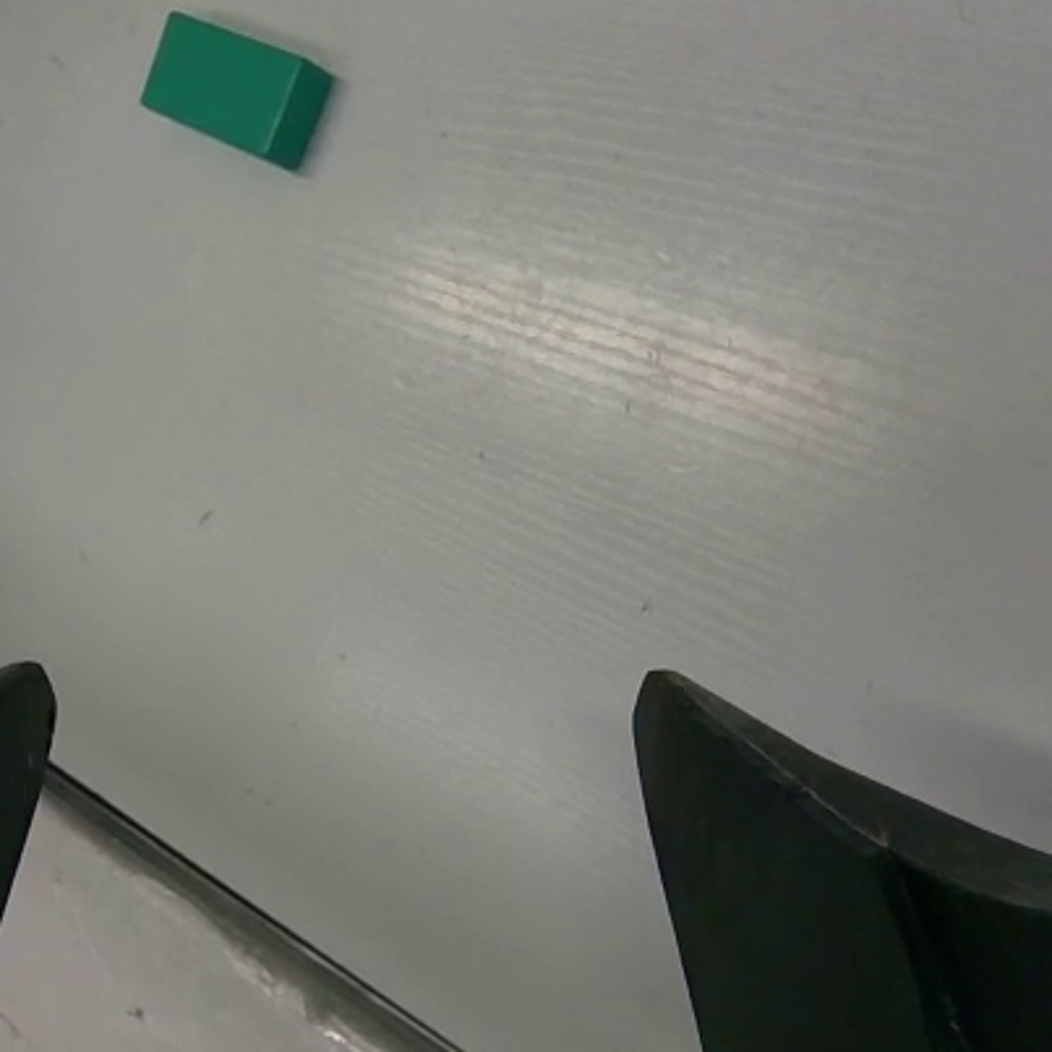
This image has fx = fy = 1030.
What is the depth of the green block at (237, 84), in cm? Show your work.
True size ~ 2.9 cm
Edges: (217, 137), (255, 40)
Size in pixels = sqrt((255 - 217)**2 + (137 - 40)**2) = 104 px
Distance = focal length * true size / size in pixels = 1030 * 2.9 / 104 = 28.7 cm
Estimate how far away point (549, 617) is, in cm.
26.8
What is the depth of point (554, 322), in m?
0.266
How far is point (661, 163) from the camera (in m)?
0.250
